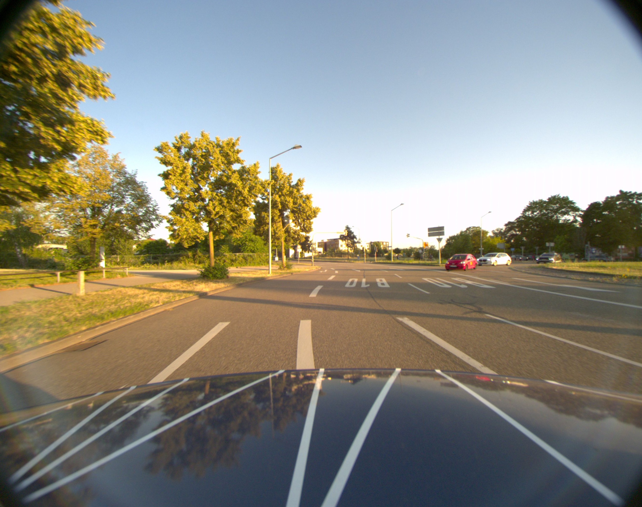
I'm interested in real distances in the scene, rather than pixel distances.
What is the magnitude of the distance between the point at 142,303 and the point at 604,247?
276 feet

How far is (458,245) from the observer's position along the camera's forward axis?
2169 inches

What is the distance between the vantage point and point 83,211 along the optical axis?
14892 mm

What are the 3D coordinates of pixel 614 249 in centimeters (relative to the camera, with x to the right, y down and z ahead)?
(6801, -145, 5241)

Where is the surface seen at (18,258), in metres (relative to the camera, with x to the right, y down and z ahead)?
(-36.22, 0.34, 26.91)

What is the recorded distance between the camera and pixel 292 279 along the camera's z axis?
620 inches

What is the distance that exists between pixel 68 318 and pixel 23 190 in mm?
3471

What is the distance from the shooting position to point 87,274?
14576 mm

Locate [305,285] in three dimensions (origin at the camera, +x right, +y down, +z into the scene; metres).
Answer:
(-0.89, 1.62, 12.24)

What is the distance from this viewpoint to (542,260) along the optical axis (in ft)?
109

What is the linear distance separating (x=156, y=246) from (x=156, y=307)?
87.7m

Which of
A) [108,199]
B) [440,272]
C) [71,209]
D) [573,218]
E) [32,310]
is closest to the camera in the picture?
[32,310]

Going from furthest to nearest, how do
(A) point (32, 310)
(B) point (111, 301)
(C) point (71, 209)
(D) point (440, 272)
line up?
(D) point (440, 272) → (C) point (71, 209) → (B) point (111, 301) → (A) point (32, 310)

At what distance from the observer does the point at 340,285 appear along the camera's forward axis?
39.3 feet

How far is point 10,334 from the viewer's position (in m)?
4.72

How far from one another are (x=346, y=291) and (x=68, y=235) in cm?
1815

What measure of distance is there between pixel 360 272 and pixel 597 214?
231ft

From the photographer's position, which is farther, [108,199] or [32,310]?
[108,199]

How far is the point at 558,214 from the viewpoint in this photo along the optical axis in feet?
224

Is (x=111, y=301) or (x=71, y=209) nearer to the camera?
(x=111, y=301)

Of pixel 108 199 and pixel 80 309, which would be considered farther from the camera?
pixel 108 199

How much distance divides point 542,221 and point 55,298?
326 feet

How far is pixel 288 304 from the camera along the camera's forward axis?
7.73 meters
